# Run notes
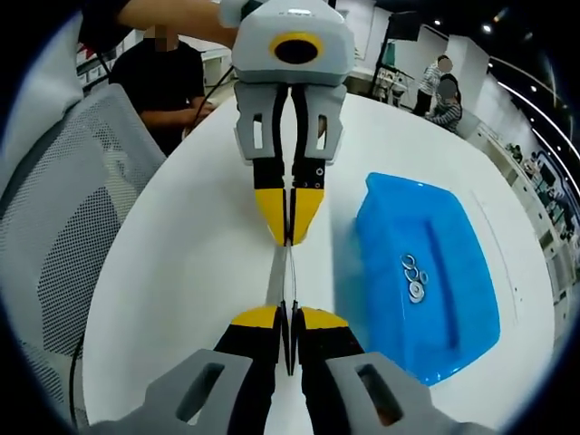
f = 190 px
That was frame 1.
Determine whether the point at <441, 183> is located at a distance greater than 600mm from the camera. No.
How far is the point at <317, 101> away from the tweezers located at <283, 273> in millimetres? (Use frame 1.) 135mm.
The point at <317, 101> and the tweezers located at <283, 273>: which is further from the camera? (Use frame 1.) The tweezers located at <283, 273>.
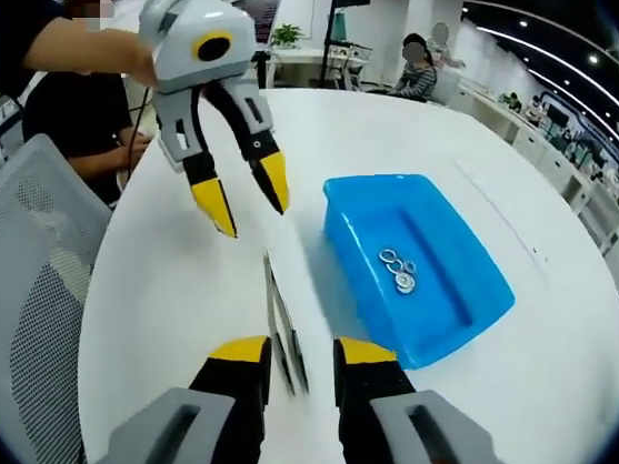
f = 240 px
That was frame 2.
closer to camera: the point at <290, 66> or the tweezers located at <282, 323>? The tweezers located at <282, 323>.
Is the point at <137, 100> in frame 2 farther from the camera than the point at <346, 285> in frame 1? Yes.
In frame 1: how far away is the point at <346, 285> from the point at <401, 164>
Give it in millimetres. 240mm.
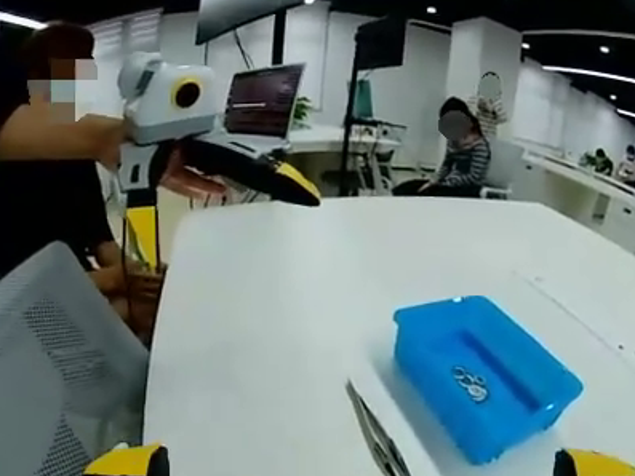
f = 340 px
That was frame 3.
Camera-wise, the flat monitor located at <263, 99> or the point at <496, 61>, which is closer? The flat monitor located at <263, 99>.
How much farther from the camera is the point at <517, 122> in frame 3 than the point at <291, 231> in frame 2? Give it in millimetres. 4052mm.
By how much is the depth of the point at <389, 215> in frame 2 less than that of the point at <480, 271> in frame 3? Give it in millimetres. 267mm.
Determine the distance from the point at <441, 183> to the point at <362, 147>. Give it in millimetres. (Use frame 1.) 166mm.
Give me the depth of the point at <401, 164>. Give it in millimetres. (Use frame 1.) 274mm.
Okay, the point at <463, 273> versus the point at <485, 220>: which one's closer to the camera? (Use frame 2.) The point at <463, 273>.
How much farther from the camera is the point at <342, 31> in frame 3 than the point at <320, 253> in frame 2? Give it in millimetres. 3942mm.
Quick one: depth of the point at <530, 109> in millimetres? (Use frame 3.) 4261mm.
